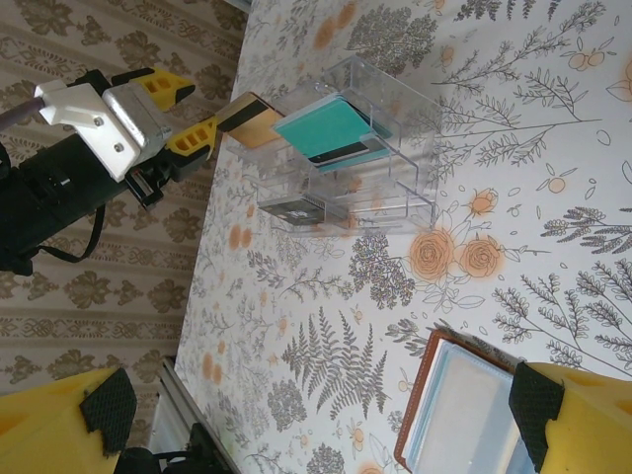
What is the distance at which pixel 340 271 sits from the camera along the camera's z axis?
378mm

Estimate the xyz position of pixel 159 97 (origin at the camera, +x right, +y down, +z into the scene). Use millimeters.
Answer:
(-132, -116, 317)

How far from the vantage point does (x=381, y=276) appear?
333 millimetres

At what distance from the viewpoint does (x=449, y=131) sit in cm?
30.0

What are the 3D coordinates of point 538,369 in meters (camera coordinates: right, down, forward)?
(0.049, 0.029, 0.084)

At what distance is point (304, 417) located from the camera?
385 millimetres

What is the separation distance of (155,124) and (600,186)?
0.28 meters

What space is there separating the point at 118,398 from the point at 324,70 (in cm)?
44.2

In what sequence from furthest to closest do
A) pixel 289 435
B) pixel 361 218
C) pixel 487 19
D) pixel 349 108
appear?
pixel 289 435
pixel 361 218
pixel 487 19
pixel 349 108

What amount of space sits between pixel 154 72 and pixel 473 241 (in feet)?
0.94

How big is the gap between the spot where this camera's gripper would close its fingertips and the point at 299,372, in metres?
0.33

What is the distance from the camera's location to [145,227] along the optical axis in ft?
2.32

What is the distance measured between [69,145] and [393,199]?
25.9cm

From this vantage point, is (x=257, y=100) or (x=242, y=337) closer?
(x=257, y=100)

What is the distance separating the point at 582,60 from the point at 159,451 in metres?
0.82

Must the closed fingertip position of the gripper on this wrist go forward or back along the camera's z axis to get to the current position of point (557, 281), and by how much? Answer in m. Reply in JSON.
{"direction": "forward", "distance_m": 0.129}

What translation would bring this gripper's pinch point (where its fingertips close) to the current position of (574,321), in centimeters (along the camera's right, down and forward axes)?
(14.1, 1.1, 11.9)

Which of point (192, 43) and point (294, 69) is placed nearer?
point (294, 69)

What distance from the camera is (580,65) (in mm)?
231

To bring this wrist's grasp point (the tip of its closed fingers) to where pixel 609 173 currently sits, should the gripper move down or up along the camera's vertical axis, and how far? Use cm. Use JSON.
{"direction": "up", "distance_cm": 7.0}

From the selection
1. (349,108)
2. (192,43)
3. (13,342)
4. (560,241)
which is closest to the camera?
(560,241)

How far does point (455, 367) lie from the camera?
254 mm

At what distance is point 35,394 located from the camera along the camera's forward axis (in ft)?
0.25

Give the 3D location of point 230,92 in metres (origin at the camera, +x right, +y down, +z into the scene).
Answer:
(-0.175, -0.286, 0.762)

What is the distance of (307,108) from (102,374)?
23.7cm

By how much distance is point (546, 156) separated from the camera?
0.781 feet
